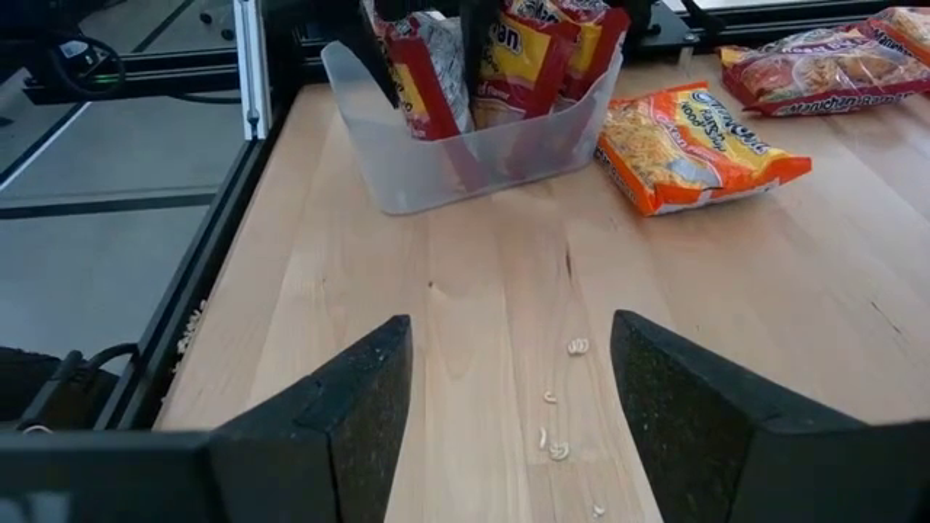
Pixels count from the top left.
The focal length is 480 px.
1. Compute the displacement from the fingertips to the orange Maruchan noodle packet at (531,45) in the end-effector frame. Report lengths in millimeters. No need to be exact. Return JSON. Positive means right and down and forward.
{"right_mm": 32, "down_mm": -79, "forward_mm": 243}
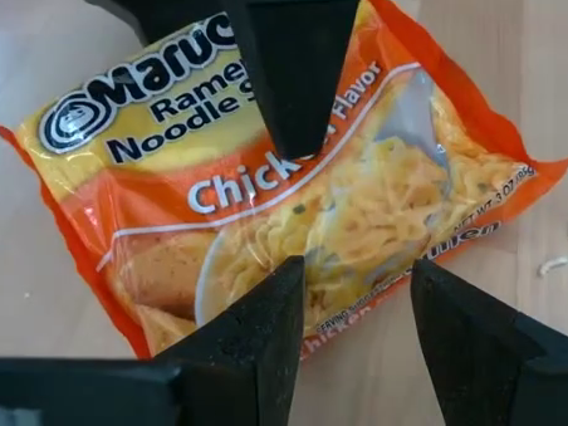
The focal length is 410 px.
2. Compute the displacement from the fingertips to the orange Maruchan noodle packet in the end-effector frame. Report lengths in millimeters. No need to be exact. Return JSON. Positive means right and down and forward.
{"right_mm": -46, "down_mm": -16, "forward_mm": 6}
